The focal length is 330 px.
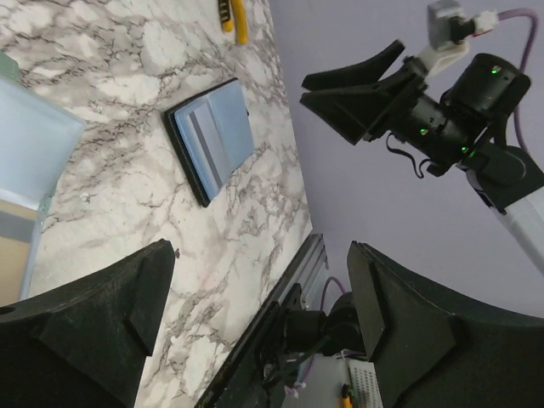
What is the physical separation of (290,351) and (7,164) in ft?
1.431

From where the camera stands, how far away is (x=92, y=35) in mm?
248

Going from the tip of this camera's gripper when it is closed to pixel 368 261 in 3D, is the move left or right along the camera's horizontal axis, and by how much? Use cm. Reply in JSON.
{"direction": "right", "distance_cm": 4.2}

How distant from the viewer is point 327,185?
29.30 inches

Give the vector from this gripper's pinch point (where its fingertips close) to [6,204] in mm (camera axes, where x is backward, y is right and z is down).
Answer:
(-21, -132, -21)

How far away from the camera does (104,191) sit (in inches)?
9.61

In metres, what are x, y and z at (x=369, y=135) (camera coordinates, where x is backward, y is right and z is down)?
(-0.383, 0.109, -0.084)

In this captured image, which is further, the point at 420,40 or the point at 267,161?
the point at 420,40

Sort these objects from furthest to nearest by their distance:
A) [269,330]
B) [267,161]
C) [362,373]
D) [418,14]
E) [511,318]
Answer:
[362,373]
[418,14]
[267,161]
[269,330]
[511,318]

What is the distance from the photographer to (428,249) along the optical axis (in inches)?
27.99

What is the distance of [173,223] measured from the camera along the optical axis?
0.313 m

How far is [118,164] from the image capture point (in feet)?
0.849

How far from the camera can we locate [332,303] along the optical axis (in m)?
0.816

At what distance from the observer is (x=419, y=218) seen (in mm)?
699

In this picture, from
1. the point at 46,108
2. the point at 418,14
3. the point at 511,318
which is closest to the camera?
the point at 511,318

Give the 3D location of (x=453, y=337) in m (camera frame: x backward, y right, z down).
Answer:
(-0.066, 0.036, 0.026)

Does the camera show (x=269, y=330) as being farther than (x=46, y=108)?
Yes

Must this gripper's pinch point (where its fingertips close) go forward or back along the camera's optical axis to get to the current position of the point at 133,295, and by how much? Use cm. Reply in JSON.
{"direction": "back", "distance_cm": 3.8}

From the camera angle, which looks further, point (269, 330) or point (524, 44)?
point (524, 44)

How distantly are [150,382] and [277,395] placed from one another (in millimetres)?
264

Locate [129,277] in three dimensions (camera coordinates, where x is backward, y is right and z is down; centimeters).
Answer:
(-10.8, -4.7, 2.3)

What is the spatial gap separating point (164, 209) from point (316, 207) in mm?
505

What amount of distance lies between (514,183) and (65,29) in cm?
44.1

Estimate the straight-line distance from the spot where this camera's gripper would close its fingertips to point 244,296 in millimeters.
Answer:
294

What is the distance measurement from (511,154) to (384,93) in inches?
6.07

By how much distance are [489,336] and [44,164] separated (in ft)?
0.710

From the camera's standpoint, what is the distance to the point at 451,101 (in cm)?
38.2
